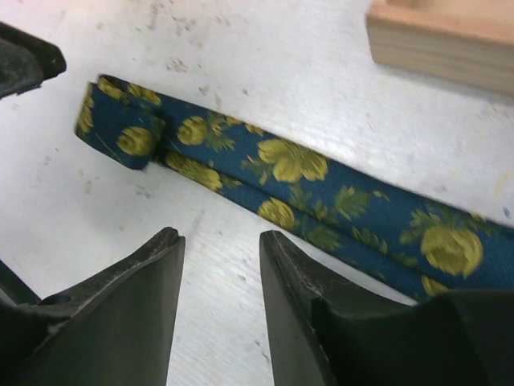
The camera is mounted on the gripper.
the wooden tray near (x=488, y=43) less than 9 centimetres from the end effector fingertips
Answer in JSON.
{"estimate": false}
